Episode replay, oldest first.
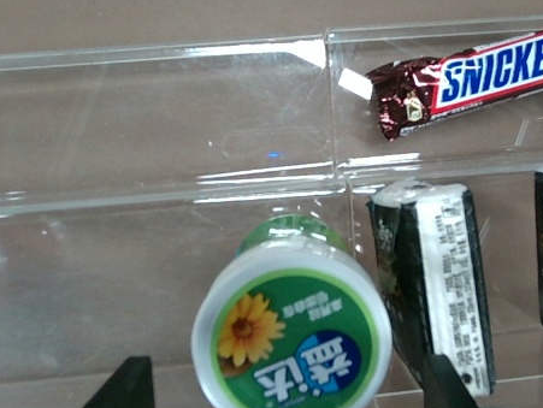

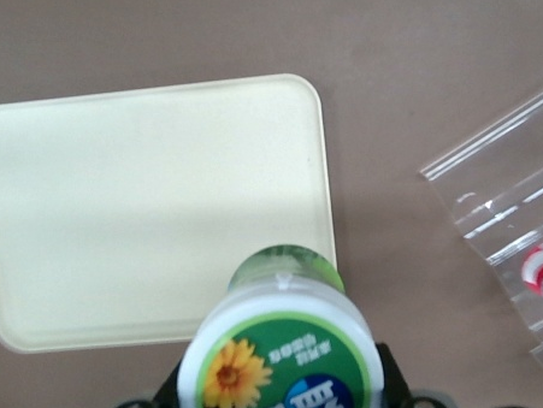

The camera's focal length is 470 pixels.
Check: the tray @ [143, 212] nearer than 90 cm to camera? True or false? true
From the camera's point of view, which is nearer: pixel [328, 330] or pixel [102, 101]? pixel [328, 330]
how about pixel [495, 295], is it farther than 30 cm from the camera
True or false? true
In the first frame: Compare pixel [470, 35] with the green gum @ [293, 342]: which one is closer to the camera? the green gum @ [293, 342]
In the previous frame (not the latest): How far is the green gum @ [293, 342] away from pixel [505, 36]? ~25.0 cm
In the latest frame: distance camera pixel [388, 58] ~44.4 cm
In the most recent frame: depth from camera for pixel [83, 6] ~47.4 cm
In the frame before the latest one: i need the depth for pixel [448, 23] ~27.7 cm
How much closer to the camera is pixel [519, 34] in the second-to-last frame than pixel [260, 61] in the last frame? 18.6 cm
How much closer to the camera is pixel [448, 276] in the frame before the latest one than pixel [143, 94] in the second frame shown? 32.9 cm
